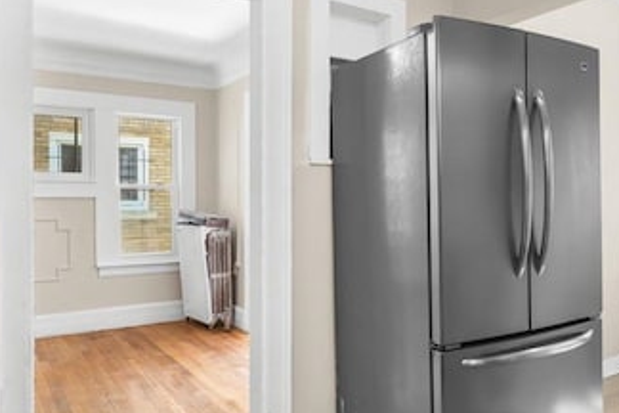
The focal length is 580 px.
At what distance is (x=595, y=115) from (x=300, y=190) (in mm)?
1308

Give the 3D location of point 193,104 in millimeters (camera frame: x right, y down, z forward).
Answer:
(-1135, -1057, 6266)

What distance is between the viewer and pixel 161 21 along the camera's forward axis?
470cm

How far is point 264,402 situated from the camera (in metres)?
2.53

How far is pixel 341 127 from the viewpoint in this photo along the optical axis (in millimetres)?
2572

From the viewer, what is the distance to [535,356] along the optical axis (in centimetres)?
205

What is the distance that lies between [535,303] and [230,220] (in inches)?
168

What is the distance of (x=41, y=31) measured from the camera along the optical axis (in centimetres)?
508

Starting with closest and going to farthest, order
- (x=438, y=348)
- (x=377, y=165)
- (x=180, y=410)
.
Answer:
(x=438, y=348)
(x=377, y=165)
(x=180, y=410)

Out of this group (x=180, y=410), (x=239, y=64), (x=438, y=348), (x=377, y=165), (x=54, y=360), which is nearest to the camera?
(x=438, y=348)

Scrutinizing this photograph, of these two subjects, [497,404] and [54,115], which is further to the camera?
[54,115]

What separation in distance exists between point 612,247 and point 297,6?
2.65 m

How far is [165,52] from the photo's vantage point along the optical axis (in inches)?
222

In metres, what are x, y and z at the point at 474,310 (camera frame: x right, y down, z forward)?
(0.58, 0.37, 1.95)

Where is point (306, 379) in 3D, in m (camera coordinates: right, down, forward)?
(0.00, 0.77, 2.62)

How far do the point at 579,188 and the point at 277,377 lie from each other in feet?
4.90

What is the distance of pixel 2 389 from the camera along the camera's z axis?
208cm

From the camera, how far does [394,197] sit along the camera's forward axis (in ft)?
7.11

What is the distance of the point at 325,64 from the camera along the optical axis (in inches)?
104

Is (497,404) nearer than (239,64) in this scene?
Yes

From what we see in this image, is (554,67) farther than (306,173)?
No

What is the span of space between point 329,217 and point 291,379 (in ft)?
2.41

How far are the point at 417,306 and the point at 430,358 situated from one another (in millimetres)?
184
